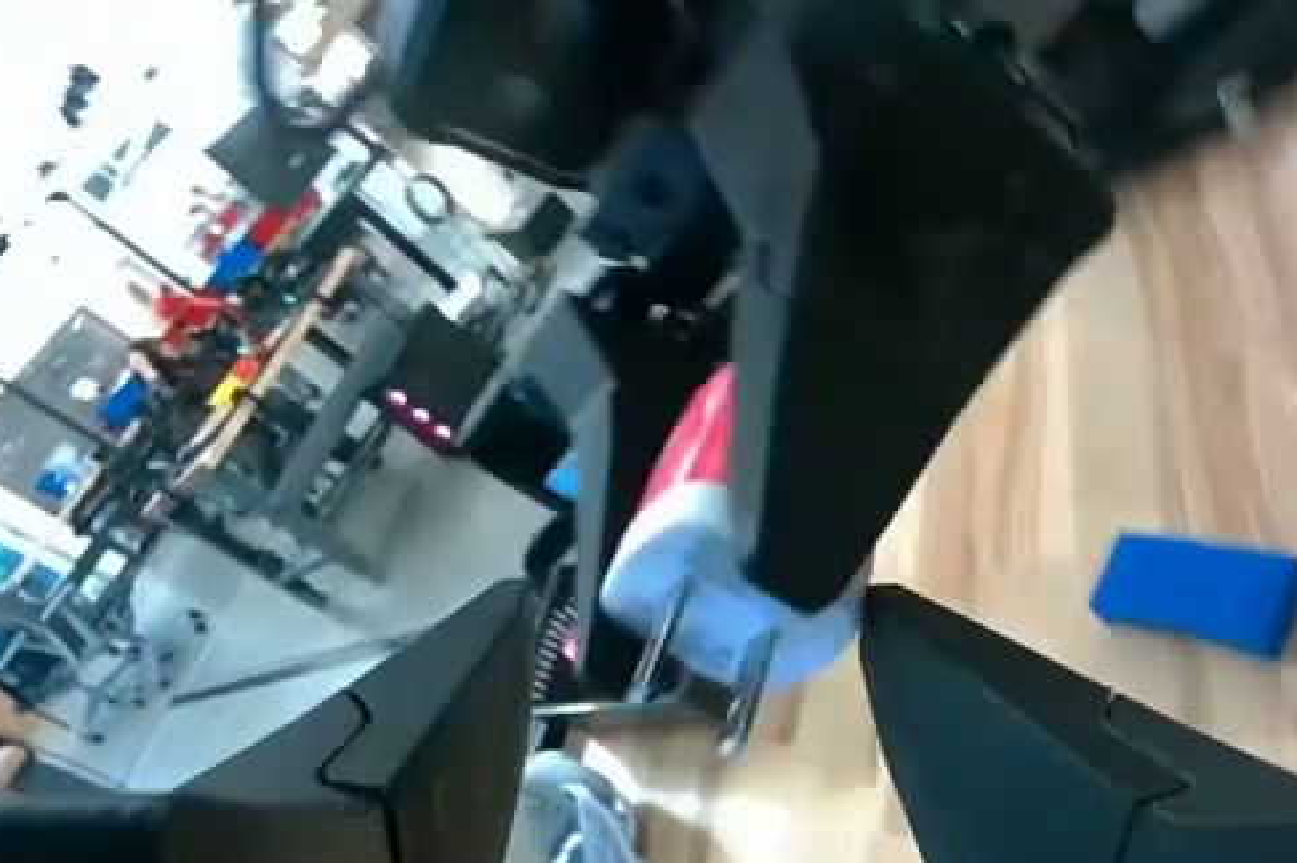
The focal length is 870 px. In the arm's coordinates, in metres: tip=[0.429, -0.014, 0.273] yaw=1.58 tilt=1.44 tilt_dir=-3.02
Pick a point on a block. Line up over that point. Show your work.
Block: pixel (1202, 592)
Spot straight below the gripper: (705, 636)
Error right in the picture ≈ 0.076 m
Error up in the picture ≈ 0.159 m
Picture right, in the arm's axes = (cos(yaw), sin(yaw)) = (cos(1.58), sin(1.58)) = (-0.009, 1.000)
Picture up, in the arm's axes = (-sin(yaw), cos(yaw)) = (-1.000, -0.009)
Move = error right * picture right + error up * picture up = 0.076 * (-0.009, 1.000) + 0.159 * (-1.000, -0.009) = (-0.160, 0.075) m
Target = tip + move = (0.429, -0.014) + (-0.160, 0.075) = (0.269, 0.061) m
Length of the move = sqrt((-0.160)^2 + 0.075^2) = 0.177 m
Lined up before moving (within 0.02 m)? 0.177 >= 0.02, so no
